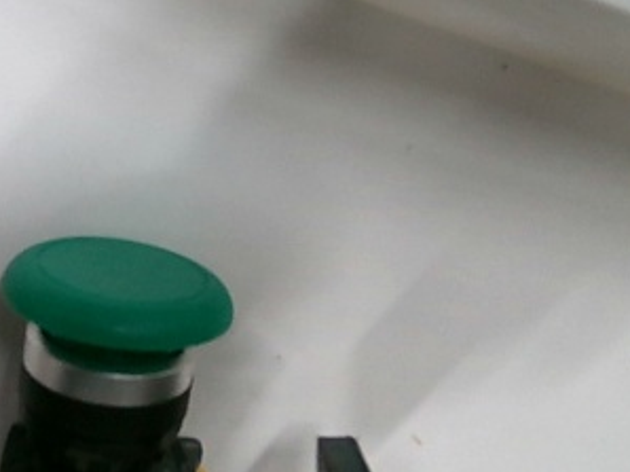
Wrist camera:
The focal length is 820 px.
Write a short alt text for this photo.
Mushroom-shaped push button near a pale surface
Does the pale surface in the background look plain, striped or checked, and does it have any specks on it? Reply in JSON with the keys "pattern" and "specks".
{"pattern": "plain", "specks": true}
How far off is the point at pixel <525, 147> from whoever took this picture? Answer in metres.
I'd say 0.184 meters.
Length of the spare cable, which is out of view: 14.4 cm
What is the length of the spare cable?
14.4 cm
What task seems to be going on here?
Possibly picking up or pressing a button; it isn't clear
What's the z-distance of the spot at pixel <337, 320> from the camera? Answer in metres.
The camera is 0.185 meters from the spot at pixel <337, 320>.
